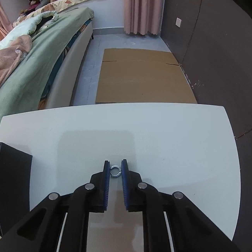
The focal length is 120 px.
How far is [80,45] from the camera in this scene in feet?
2.266

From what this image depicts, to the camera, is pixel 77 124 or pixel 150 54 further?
pixel 150 54

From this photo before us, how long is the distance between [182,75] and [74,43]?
0.861 m

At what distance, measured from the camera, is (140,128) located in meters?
0.147

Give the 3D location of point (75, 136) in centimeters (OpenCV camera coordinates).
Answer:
(-6.3, 1.3, 14.0)

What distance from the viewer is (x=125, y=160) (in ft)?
0.395

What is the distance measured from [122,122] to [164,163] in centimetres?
7.1

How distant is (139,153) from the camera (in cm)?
13.4

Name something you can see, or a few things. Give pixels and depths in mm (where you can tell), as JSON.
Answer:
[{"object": "white table", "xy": [153, 136], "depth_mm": 143}, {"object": "small silver ring", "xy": [115, 171]}, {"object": "dark wall", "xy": [221, 58]}]

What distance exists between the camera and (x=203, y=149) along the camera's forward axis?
0.136 metres

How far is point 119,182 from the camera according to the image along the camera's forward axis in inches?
4.70

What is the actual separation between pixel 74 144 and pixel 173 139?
4.89 inches

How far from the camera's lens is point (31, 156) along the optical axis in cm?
12.3

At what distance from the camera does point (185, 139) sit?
0.464ft

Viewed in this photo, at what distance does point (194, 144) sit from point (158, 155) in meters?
0.054

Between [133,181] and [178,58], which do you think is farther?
[178,58]

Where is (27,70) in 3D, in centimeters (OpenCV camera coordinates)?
(-29.2, -17.7, 23.9)

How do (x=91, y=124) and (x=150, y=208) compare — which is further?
(x=91, y=124)
